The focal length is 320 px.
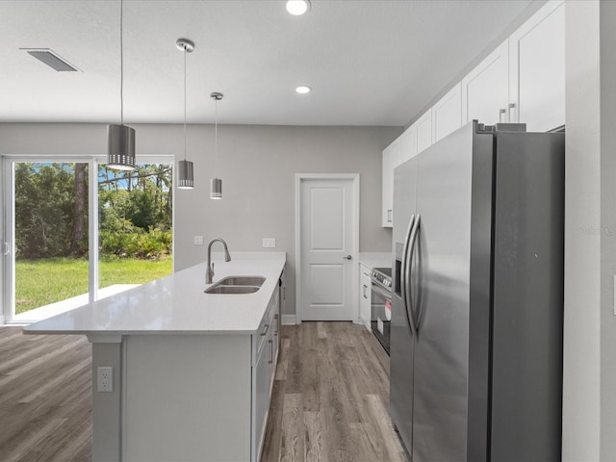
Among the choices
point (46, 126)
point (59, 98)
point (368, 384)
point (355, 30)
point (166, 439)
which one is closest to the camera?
point (166, 439)

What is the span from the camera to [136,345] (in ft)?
4.80

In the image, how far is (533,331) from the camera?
124 cm

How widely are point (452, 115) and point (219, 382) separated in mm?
2286

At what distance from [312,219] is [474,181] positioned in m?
3.22

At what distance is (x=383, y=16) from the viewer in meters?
2.06

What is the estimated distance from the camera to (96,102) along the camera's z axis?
137 inches

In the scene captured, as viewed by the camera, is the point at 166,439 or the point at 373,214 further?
the point at 373,214

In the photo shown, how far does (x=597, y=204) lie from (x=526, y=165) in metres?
0.26

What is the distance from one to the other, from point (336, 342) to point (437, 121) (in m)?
2.47

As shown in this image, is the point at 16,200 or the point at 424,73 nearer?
the point at 424,73

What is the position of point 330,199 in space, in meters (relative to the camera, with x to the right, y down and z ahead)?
(0.31, -0.43, 4.39)

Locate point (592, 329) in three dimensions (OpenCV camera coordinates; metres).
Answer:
(0.96, 0.33, 1.09)

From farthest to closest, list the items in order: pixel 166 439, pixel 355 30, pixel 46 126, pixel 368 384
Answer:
pixel 46 126
pixel 368 384
pixel 355 30
pixel 166 439

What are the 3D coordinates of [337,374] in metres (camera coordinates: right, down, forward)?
(0.26, 1.25, 2.81)

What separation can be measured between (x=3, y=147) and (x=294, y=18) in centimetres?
429

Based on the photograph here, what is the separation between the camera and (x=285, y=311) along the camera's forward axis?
4355mm

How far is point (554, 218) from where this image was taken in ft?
4.07

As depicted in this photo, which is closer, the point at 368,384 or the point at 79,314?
the point at 79,314

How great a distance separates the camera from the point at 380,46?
240cm

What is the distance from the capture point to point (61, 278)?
14.1 feet

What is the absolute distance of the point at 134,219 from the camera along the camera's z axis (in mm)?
4293

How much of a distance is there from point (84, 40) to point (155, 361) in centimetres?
234
